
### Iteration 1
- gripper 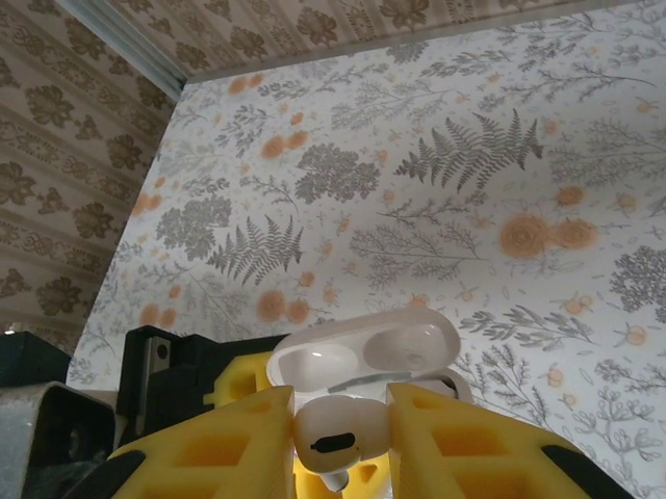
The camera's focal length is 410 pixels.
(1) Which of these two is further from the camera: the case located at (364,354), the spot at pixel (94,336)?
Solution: the spot at pixel (94,336)

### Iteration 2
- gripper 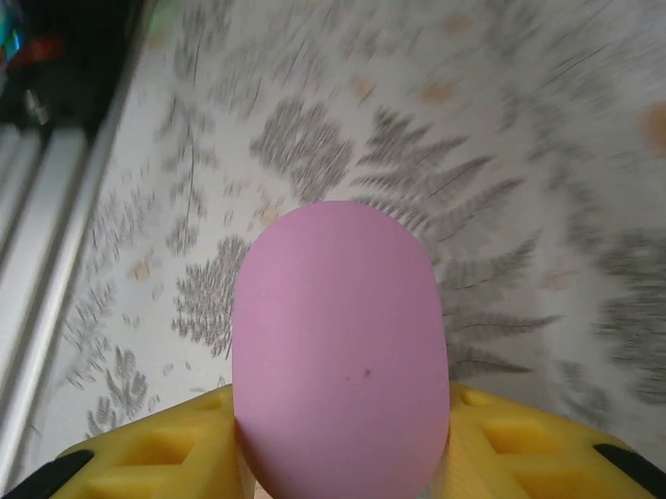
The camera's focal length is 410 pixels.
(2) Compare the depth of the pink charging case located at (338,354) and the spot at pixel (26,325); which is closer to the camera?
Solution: the pink charging case located at (338,354)

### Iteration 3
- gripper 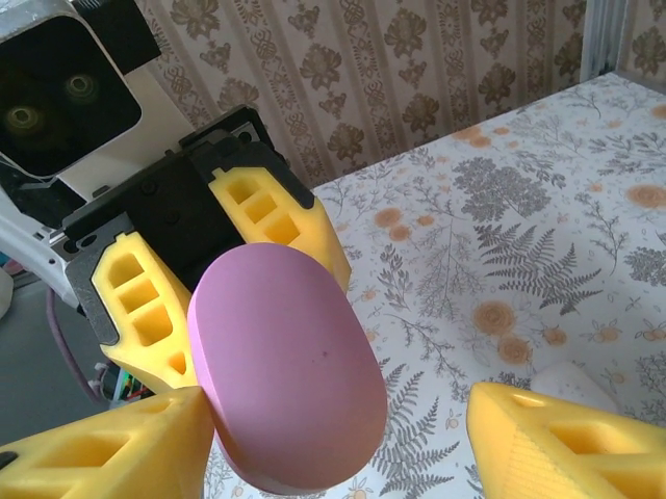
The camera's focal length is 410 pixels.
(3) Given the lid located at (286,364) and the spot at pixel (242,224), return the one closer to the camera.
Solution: the lid located at (286,364)
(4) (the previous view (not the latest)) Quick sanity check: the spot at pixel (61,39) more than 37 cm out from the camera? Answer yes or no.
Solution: no
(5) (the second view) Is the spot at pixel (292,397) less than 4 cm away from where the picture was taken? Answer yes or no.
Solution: no
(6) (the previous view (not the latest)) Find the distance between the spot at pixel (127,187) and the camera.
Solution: 23.1 cm
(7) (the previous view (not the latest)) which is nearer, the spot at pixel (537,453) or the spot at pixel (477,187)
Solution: the spot at pixel (537,453)
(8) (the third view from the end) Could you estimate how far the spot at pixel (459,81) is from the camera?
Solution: 48.5 cm
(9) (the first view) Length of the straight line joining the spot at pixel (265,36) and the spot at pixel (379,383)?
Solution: 67.5 cm
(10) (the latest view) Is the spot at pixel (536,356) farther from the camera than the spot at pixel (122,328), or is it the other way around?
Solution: the spot at pixel (536,356)
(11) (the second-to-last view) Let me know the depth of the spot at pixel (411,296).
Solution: 7.6 cm
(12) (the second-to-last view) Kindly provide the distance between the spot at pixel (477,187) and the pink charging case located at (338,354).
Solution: 16.5 cm
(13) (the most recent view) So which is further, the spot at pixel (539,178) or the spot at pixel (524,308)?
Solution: the spot at pixel (539,178)
